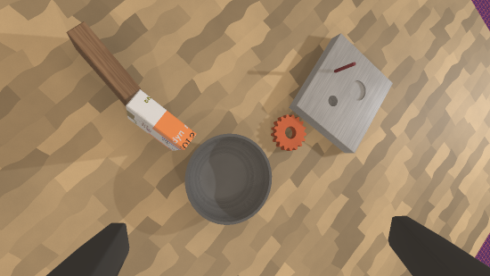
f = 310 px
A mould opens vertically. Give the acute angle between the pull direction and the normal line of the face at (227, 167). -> 0 deg.
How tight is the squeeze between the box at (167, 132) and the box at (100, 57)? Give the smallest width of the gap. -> 0.006 m.
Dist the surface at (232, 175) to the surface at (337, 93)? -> 0.163 m.
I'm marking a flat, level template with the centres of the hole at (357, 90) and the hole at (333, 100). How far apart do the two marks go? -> 0.040 m.
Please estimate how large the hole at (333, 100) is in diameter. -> 0.014 m.
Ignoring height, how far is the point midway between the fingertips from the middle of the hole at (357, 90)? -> 0.246 m.
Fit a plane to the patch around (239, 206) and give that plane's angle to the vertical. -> 40 deg.
